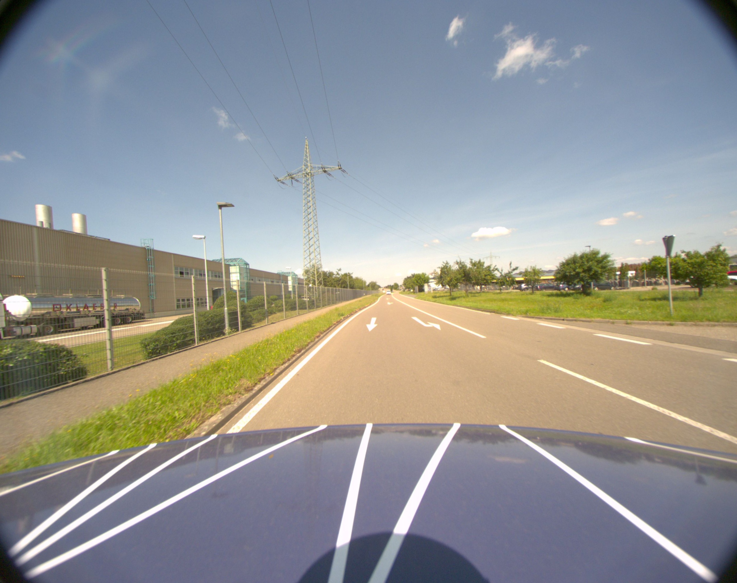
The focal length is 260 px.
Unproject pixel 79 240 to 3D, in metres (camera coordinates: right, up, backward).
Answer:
(-32.27, 5.98, -28.71)

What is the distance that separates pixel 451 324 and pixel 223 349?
9.50m

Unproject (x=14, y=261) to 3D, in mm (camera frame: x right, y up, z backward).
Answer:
(-32084, 2970, -23357)

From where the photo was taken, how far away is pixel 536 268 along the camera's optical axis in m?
30.1

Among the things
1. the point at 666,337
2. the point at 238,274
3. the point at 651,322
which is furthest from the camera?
the point at 238,274

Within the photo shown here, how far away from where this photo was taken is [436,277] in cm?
4346

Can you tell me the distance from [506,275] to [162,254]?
52712 millimetres

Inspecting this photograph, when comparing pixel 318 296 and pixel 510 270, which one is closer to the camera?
pixel 318 296

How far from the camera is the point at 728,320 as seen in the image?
8.36 metres

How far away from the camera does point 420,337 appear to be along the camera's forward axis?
365 inches

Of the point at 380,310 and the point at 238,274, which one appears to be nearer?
the point at 380,310

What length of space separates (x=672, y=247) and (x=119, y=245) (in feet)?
162

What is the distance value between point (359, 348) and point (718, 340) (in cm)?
976

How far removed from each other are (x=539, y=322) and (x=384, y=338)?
8189mm

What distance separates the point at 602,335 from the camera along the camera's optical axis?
8807mm

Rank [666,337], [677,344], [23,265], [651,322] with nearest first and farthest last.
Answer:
[677,344] < [666,337] < [651,322] < [23,265]

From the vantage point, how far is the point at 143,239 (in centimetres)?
3736

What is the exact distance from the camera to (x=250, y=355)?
6084 millimetres

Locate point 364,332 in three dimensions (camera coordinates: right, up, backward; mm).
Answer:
(-201, -1550, -10663)

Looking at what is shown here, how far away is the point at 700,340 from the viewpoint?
7.16m

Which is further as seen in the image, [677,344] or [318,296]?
[318,296]

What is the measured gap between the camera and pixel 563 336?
8734 mm

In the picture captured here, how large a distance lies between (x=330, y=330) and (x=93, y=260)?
36.7 meters
